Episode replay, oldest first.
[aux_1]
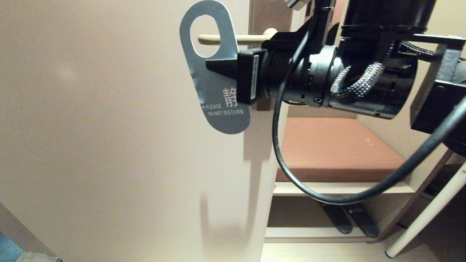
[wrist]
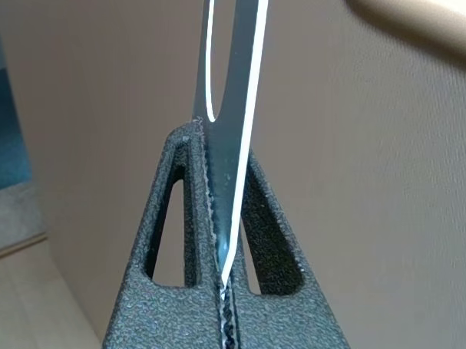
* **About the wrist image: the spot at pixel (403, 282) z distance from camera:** 10.0 in.
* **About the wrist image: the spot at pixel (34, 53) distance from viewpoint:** 26.4 in.
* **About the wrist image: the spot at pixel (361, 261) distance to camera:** 10.7 in.
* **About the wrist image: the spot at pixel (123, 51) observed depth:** 16.7 in.
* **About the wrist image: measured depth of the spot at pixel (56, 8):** 20.8 in.
